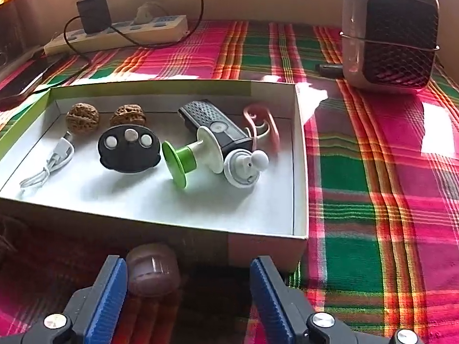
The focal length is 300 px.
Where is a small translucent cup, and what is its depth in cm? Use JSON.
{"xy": [153, 269], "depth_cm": 13.8}
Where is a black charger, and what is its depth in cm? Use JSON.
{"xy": [94, 11], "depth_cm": 42.1}
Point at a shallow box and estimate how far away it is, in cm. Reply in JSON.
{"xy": [140, 222], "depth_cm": 14.5}
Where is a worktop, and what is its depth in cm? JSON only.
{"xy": [430, 212], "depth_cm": 16.0}
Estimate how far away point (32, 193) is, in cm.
22.2
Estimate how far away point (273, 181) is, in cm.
19.7
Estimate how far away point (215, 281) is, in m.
0.156
